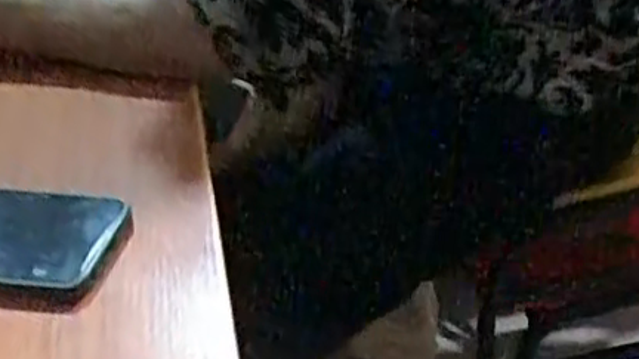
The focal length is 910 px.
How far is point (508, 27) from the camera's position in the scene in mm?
714

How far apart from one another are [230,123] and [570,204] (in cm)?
31.3

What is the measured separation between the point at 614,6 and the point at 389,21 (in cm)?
21.7

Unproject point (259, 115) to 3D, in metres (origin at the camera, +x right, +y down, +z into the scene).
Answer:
(-0.045, -0.049, 0.712)

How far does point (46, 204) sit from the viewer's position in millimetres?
541

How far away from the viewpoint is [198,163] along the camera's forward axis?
1.902 feet

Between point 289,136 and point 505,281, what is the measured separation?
11.01 inches

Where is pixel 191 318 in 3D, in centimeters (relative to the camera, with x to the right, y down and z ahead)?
(-6.4, 7.0, 46.0)

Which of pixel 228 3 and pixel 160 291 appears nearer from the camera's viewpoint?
pixel 160 291

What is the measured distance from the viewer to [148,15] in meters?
0.66

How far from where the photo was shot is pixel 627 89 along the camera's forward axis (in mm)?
778

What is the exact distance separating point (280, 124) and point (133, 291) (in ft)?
0.87

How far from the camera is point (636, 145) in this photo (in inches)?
32.12

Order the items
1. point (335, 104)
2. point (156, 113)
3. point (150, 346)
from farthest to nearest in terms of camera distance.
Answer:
1. point (335, 104)
2. point (156, 113)
3. point (150, 346)

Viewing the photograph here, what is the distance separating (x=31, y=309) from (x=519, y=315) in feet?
1.80

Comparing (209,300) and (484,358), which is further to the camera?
(484,358)

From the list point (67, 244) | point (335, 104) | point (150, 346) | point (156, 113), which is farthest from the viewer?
point (335, 104)

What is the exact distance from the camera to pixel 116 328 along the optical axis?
0.47 metres

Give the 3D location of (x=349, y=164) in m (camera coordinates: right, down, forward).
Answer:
(0.026, -0.012, 0.763)

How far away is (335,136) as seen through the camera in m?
0.73

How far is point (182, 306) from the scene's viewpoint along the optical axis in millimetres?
467

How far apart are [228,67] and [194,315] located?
0.831 feet

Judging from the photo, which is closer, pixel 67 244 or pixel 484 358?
pixel 67 244
